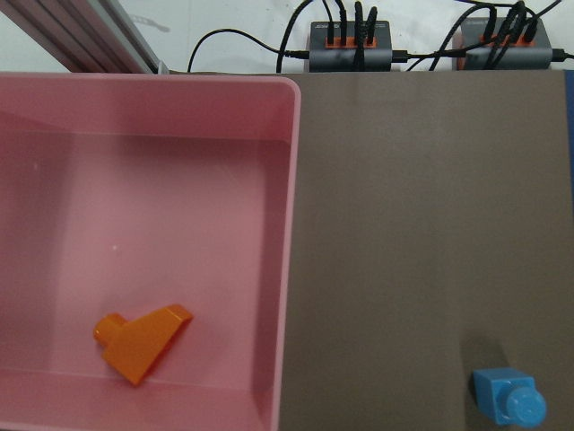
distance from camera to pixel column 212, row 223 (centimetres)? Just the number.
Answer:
37.2
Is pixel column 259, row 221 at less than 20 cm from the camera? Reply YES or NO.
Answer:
NO
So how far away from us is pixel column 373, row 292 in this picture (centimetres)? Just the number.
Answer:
35.4
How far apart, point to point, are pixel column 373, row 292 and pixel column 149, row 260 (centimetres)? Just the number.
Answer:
19.9
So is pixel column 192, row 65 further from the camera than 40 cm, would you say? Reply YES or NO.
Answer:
YES
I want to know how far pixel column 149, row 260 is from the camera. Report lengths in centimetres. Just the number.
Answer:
36.9
